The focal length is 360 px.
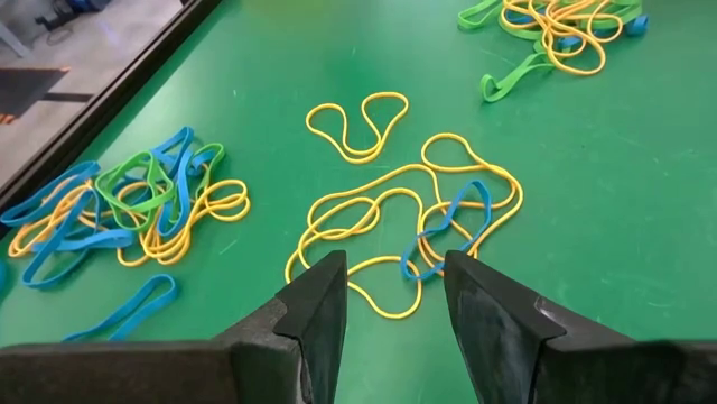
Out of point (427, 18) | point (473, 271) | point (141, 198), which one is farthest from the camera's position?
point (427, 18)

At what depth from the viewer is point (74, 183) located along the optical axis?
0.989 feet

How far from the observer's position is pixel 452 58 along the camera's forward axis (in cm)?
31.9

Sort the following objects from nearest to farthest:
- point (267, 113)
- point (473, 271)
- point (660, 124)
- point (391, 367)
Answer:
1. point (473, 271)
2. point (391, 367)
3. point (660, 124)
4. point (267, 113)

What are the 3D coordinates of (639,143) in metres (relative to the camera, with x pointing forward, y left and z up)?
(0.235, -0.181, 0.041)

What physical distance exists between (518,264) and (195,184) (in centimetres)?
23.3

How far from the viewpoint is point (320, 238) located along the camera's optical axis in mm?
236

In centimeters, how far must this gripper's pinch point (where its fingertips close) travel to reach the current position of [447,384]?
9.9

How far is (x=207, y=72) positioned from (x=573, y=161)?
13.80 inches

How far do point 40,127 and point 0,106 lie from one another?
0.482m

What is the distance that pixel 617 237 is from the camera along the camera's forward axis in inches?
7.95

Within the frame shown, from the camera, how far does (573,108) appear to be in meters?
0.262

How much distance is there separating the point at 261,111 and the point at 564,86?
24.9 centimetres

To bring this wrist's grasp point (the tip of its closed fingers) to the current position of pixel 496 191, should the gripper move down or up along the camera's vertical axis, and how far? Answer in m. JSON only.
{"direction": "up", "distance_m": 0.028}

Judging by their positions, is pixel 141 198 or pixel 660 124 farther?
pixel 141 198

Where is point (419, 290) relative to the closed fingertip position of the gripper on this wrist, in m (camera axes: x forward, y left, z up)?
(0.093, -0.022, -0.028)

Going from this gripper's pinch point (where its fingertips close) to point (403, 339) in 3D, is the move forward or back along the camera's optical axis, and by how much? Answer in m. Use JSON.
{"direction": "forward", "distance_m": 0.081}

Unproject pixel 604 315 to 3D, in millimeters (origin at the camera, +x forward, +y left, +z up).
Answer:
(180, -122, -55)

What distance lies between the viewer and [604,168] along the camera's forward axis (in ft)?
0.751

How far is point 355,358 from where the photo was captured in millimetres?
190

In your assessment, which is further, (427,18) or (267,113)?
(427,18)

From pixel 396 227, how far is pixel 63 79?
2812mm

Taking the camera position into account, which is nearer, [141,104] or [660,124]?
[660,124]

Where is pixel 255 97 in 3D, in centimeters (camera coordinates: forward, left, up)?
(33.9, 9.9, 10.1)

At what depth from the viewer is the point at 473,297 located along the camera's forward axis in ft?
0.274

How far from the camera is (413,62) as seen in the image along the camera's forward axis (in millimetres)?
326

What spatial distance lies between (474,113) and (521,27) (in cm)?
10.7
